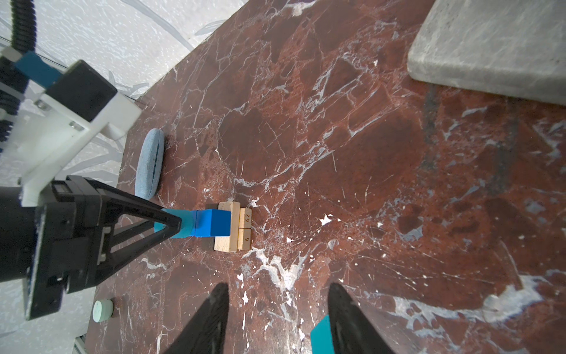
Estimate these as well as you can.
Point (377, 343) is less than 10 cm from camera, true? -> yes
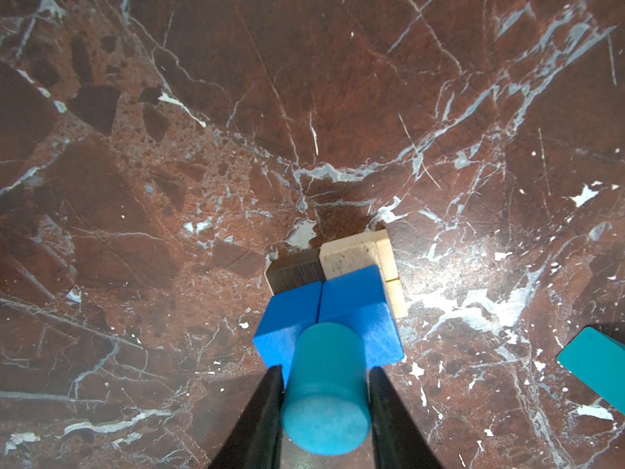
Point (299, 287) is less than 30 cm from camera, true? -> yes
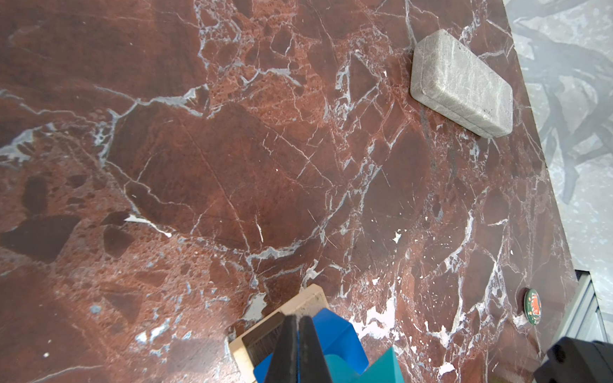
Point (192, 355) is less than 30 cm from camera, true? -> yes
